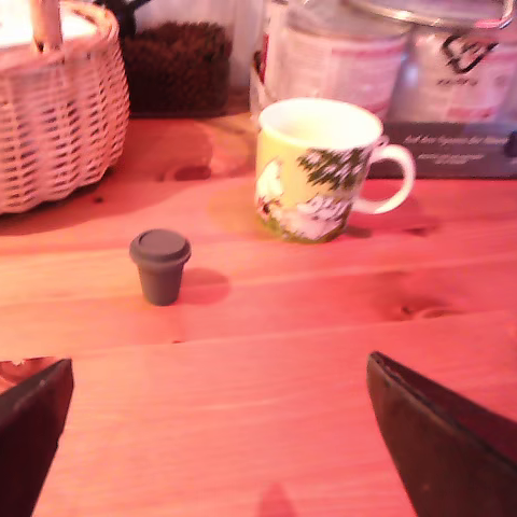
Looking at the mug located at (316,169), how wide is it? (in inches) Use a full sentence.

The mug located at (316,169) has a width of 4.2 in.

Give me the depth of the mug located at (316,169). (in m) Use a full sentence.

The mug located at (316,169) is at a depth of 0.313 m.

